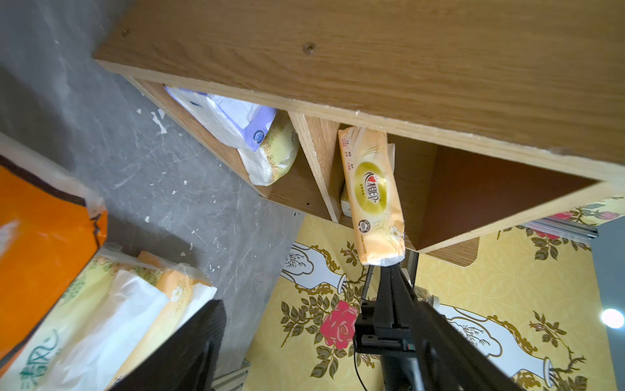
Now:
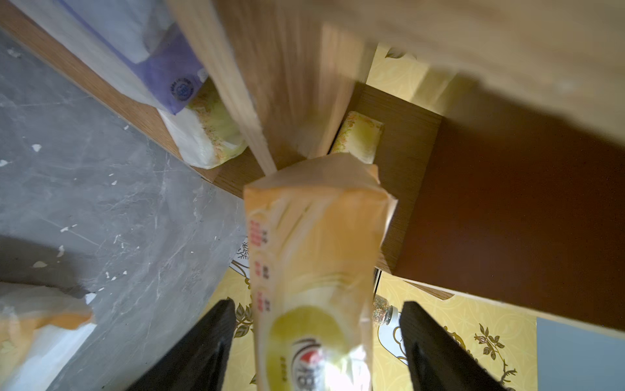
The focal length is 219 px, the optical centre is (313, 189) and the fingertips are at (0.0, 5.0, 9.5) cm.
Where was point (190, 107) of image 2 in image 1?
[260, 146]
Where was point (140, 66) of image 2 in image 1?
[244, 129]
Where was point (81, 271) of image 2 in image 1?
[199, 262]
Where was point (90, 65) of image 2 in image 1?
[213, 134]
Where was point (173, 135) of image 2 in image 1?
[246, 165]
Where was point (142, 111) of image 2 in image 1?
[230, 153]
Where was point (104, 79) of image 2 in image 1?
[218, 139]
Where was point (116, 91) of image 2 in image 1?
[220, 144]
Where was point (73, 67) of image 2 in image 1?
[205, 136]
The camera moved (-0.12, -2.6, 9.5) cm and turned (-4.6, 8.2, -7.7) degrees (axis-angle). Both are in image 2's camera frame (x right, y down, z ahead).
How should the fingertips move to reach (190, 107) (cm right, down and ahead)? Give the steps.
Match in image 1: (260, 146)
Lens distortion: small
Without the rotation = (260, 146) rotated by (4.6, -8.2, 7.7) degrees = (232, 116)
Shift in x = 232 - 190 = 42 px
Pixels from centre = 232 - 313 = -81 px
Depth = (focal length * move right - pixels from centre * move ahead) / shift = (219 * (-0.12) - (-81) * 9.5) / 42 = (-26.28 - (-769.5)) / 42 = 743.22 / 42 = 17.7 cm
Right of the camera ≈ -10.0 cm
Down from the camera ≈ -6.2 cm
From the fingertips = (right, down, depth) - fingertips = (-10.0, -6.2, 17.7) - (0.0, 5.0, 9.5) = (-10.0, -11.2, 8.2) cm
Would the fingertips close on that exact spot? no
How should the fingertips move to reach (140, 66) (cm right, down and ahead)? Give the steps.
Match in image 1: (244, 129)
Lens distortion: small
Without the rotation = (244, 129) rotated by (4.6, -8.2, 7.7) degrees = (216, 94)
Shift in x = 216 - 140 = 76 px
Pixels from centre = 216 - 313 = -97 px
Depth = (focal length * move right - pixels from centre * move ahead) / shift = (219 * (-0.12) - (-97) * 9.5) / 76 = (-26.28 - (-921.5)) / 76 = 895.22 / 76 = 11.8 cm
Right of the camera ≈ -9.4 cm
Down from the camera ≈ -6.3 cm
From the fingertips = (right, down, depth) - fingertips = (-9.4, -6.3, 11.8) - (0.0, 5.0, 9.5) = (-9.4, -11.3, 2.3) cm
Would the fingertips close on that exact spot? no
